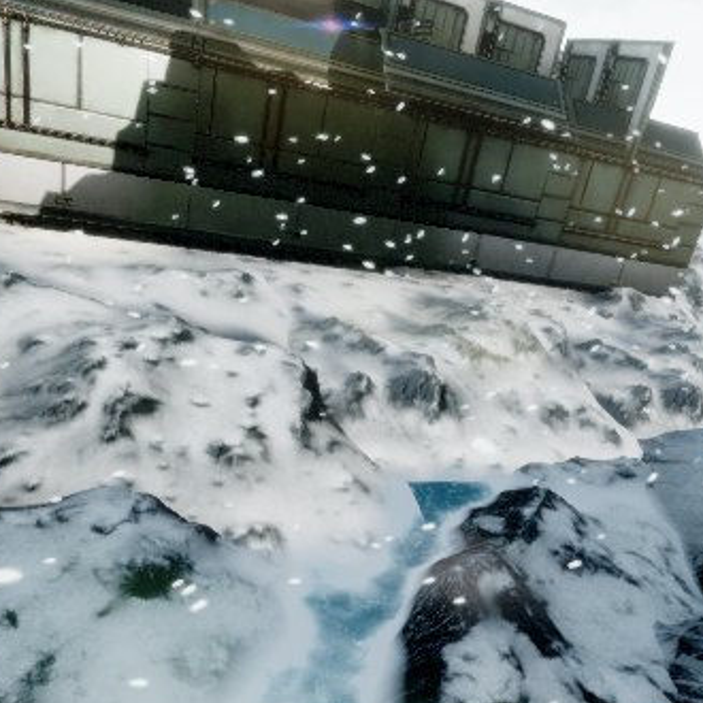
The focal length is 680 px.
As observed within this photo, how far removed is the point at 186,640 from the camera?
4.93 metres

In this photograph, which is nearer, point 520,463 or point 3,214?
point 520,463

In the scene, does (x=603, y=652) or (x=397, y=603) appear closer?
(x=603, y=652)

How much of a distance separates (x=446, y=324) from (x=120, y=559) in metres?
5.85

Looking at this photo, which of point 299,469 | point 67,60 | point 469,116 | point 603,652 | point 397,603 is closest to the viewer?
point 603,652

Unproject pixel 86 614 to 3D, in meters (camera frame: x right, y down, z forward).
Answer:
(-1.90, 1.93, 4.96)

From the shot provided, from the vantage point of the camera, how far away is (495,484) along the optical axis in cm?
826

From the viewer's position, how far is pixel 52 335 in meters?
7.66

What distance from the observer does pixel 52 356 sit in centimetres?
735

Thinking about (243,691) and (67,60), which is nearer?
(243,691)

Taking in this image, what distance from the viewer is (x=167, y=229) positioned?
1174 centimetres

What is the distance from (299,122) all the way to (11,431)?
718 cm

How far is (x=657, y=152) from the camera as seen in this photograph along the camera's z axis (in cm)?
1444

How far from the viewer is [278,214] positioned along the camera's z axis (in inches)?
478

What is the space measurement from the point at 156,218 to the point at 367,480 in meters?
6.36

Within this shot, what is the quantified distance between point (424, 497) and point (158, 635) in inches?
152

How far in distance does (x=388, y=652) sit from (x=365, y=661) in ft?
0.69

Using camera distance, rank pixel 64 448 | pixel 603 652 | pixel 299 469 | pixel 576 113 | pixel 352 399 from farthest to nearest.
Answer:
1. pixel 576 113
2. pixel 352 399
3. pixel 299 469
4. pixel 64 448
5. pixel 603 652

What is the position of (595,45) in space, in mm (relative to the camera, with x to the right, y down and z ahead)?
(5469, -6677, 15448)

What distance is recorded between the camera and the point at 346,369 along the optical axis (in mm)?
8913

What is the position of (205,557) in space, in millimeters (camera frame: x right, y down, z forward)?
(-1218, 1768, 5764)

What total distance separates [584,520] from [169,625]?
456cm

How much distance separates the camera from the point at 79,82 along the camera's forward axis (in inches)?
421
